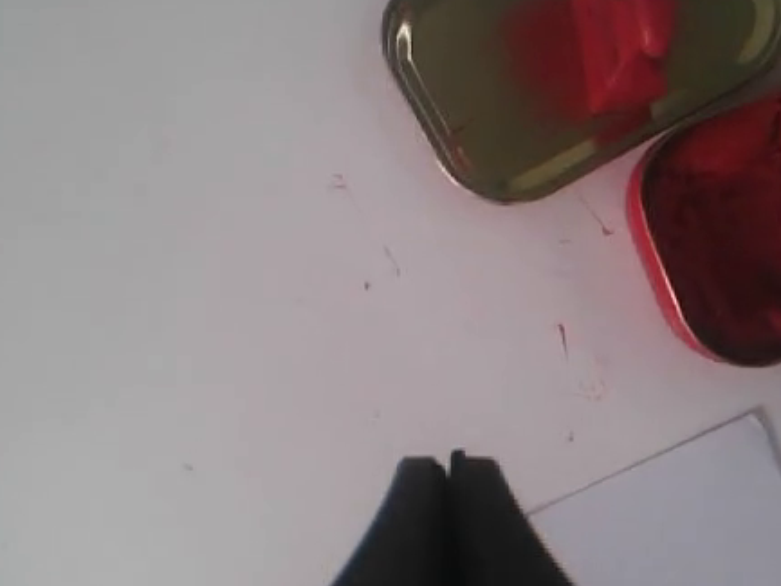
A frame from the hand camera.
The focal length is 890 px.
Gripper-to-lid at pixel (599,18) alignment offset, please. Roughly is fine.
Answer:
52 millimetres right, 52 millimetres up
How do I get my jaws over to the white paper at pixel (695,550)? Need all three directions. Roughly is fine.
Answer:
87 millimetres right, 119 millimetres down, 152 millimetres forward
remaining gripper advance to the lid at pixel (599,18)? Roughly is fine.
Answer:
199 millimetres
